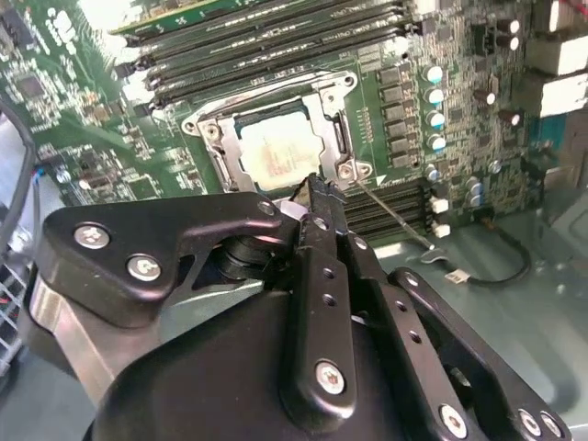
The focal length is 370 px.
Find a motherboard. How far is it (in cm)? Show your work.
Position in the image: (148, 98)
Endpoints: (25, 119), (564, 119)
Apparent size = 564 - 25 = 539 px
Actual size ≈ 30.7 cm
Distance = focal length × actual size / apparent size = 370 × 30.7 / 539 = 21.1 cm
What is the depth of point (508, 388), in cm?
8.6
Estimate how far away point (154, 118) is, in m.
0.21
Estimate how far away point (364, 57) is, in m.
0.20
